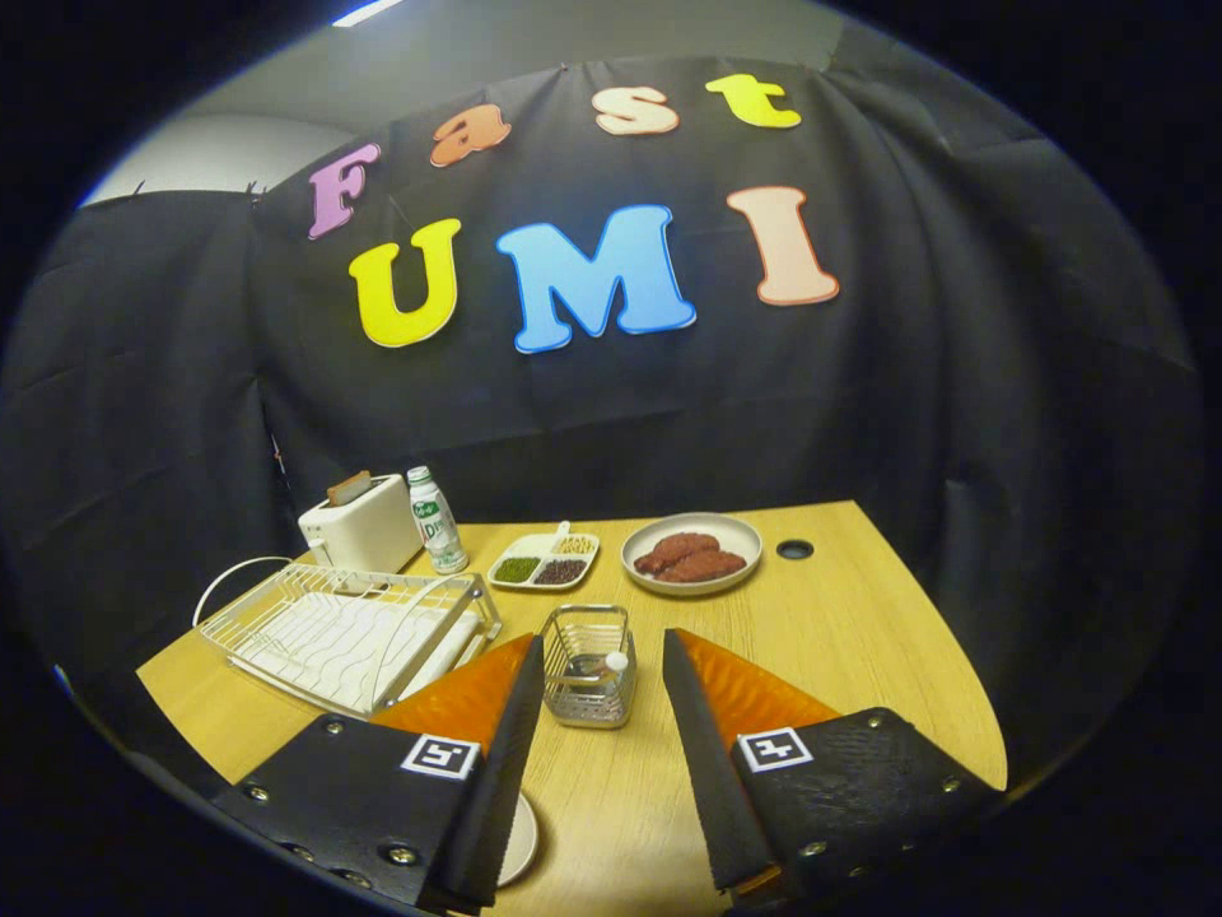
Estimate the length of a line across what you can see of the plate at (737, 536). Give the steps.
True span ≈ 20.1 cm
Edge pixels: (621, 554), (760, 554)
Apparent span = 760 - 621 = 139 px
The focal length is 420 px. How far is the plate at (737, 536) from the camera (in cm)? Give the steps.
Depth = focal length · true span / apparent span = 420 · 20.1 / 139 = 60.7 cm
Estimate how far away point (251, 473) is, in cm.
83.5
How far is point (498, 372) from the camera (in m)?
0.78
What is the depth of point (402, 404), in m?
0.82
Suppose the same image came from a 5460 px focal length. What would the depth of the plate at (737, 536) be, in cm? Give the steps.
Depth = focal length · true span / apparent span = 5460 · 20.1 / 139 = 789.5 cm
